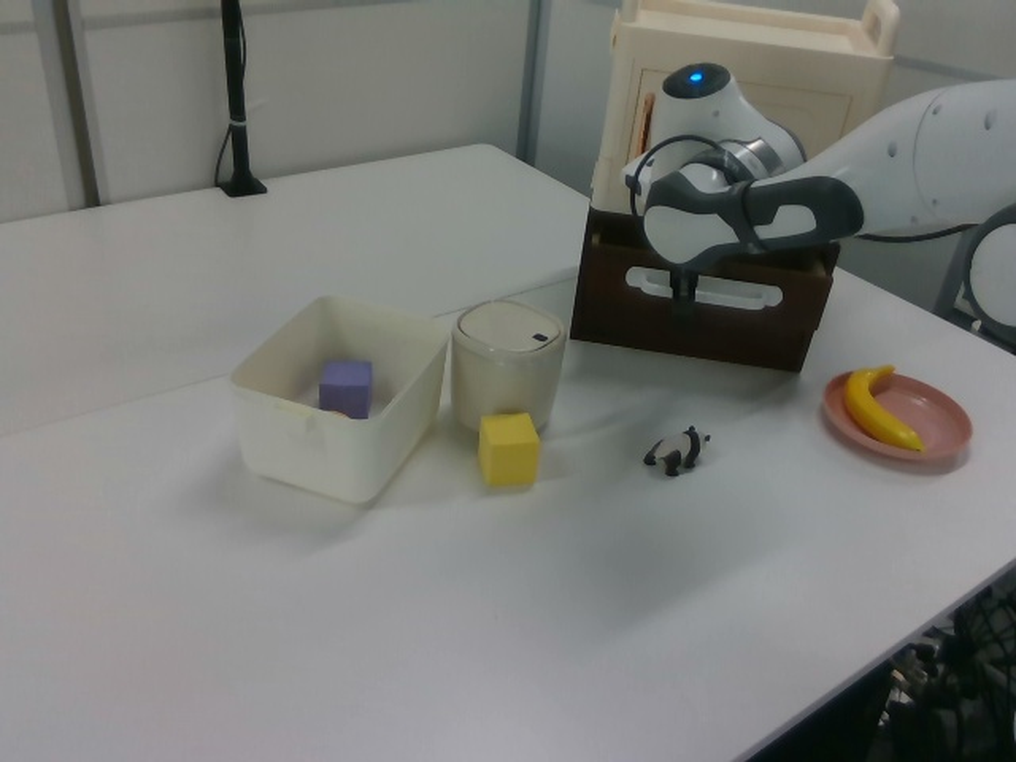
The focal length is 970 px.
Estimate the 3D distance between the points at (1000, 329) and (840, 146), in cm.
22.8
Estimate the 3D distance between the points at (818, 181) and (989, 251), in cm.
18.7
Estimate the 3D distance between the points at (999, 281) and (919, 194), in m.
0.147
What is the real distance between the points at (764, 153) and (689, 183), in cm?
8.5
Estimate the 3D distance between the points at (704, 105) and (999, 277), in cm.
41.1
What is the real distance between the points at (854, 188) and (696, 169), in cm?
19.9
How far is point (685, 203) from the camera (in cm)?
92.5
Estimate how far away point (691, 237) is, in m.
0.933
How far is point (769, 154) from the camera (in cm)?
95.4
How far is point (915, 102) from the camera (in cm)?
76.5
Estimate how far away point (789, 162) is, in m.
0.959
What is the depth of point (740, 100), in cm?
97.3
